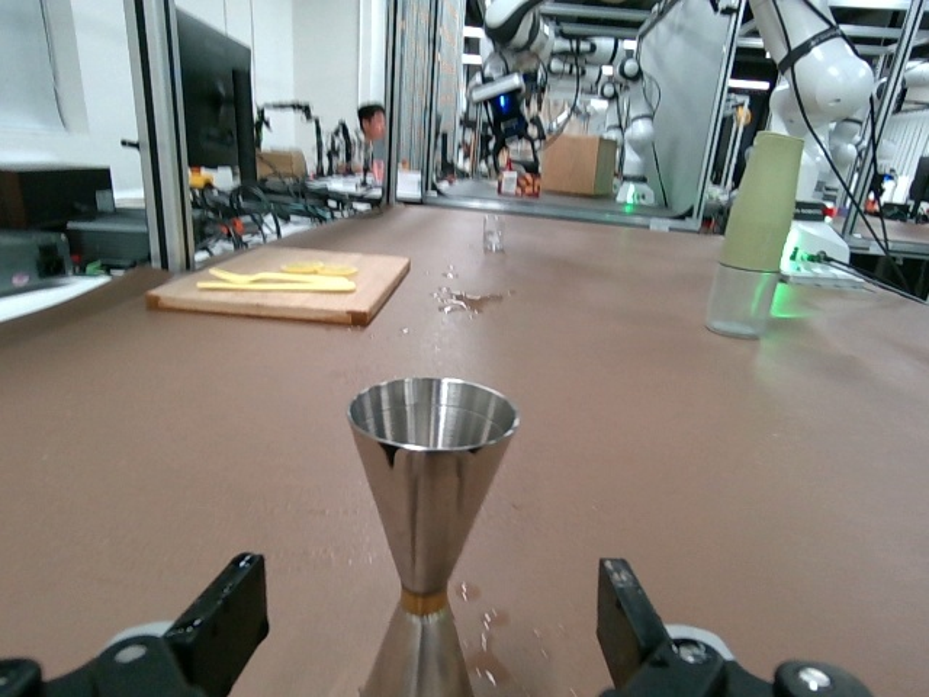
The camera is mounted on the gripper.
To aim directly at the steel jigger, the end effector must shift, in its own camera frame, up.
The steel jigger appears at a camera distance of 19.5 cm.
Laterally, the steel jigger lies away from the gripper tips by 0.2 cm to the left.
